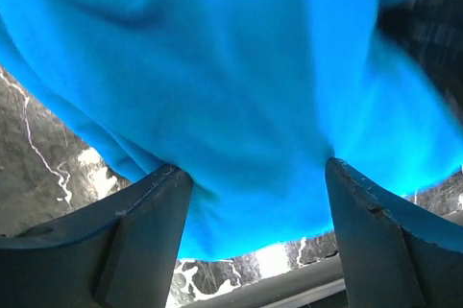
> Guess how far the blue cloth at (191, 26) is from the lens. Roughly is fine.
Somewhere near 0.12 meters.
> How far should you strafe to line up with the blue cloth? Roughly is fine.
From here, 0.02 meters left.
